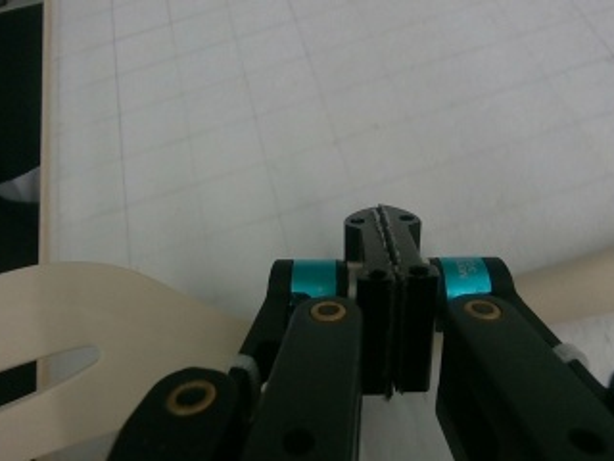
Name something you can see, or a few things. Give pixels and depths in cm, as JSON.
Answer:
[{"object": "wooden spatula", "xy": [73, 325], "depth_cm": 10.1}]

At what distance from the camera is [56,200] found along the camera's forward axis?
0.472ft

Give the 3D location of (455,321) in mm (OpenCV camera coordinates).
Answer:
(23, 14, 63)

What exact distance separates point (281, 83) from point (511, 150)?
0.080m

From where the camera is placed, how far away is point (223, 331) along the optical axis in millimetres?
99

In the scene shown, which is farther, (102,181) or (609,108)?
(102,181)

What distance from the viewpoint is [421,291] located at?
72 millimetres

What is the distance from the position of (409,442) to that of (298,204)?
0.231 ft

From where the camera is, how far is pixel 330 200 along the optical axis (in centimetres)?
12.5

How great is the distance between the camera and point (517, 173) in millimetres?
118

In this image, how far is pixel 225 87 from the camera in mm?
150

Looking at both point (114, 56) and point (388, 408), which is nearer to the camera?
point (388, 408)

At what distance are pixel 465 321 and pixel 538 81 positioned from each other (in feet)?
0.340

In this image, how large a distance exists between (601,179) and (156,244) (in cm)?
13.2

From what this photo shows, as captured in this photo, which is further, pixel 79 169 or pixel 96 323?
pixel 79 169

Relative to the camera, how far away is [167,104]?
152mm

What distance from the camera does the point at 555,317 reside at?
0.089 metres

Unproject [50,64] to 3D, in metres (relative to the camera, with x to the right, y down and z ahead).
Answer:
(-0.101, -0.066, 0.171)
